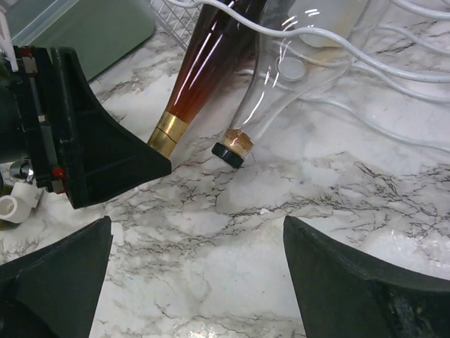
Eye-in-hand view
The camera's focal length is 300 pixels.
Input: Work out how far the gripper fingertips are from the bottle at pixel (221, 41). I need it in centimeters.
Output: 21.5 cm
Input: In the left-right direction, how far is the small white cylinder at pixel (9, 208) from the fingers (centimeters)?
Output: 27.4 cm to the left
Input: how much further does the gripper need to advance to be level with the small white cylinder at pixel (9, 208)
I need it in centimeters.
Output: 16.6 cm
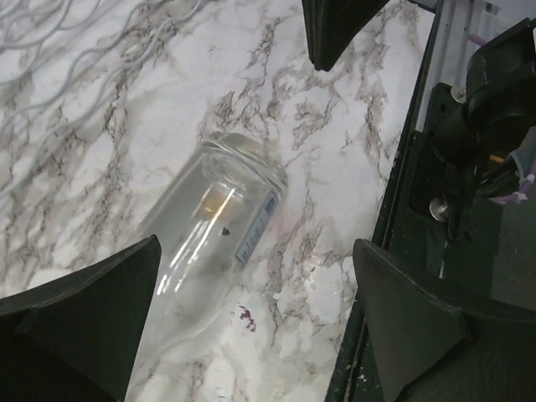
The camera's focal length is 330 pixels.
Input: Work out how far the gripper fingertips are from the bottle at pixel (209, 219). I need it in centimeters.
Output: 18.1 cm
